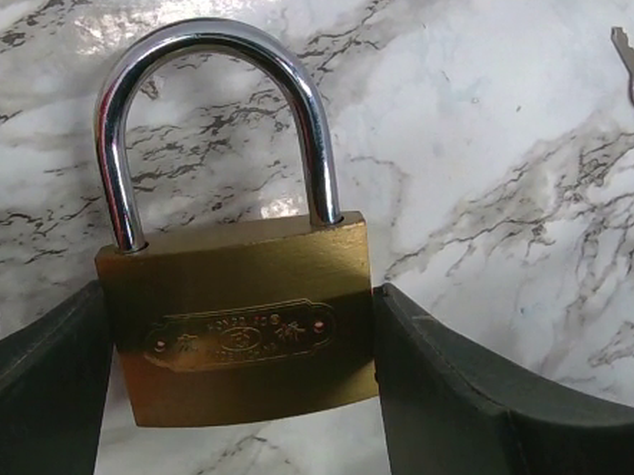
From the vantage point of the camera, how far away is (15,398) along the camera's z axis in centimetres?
8.2

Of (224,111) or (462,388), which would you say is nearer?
(462,388)

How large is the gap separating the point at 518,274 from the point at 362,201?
0.081m

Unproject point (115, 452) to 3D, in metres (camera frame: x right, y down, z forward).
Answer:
(-0.059, 0.063, 0.160)

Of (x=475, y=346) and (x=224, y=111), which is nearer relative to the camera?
(x=475, y=346)

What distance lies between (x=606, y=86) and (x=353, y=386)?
0.163 m

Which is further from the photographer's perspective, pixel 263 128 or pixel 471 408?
pixel 263 128

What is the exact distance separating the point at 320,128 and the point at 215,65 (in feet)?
0.143

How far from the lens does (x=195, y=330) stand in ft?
0.448

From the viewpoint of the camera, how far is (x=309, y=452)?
195mm

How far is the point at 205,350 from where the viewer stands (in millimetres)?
139

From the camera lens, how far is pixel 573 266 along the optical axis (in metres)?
0.242

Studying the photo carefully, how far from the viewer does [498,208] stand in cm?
21.4

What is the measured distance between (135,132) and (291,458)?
12.0 cm

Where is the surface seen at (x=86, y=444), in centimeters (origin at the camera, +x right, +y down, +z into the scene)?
(-4.9, 4.4, 11.5)

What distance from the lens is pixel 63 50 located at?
5.17 inches

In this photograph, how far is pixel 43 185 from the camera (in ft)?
0.445

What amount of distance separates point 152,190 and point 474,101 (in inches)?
4.50

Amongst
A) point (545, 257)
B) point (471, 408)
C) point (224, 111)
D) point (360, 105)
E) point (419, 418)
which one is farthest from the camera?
point (545, 257)

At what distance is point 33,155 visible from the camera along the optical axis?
133 millimetres

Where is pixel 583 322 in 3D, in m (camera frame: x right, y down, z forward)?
(0.114, 0.036, 0.253)

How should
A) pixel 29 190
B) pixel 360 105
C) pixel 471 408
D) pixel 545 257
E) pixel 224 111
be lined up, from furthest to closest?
pixel 545 257 > pixel 360 105 > pixel 224 111 > pixel 29 190 > pixel 471 408

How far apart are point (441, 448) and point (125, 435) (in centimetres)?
10.6
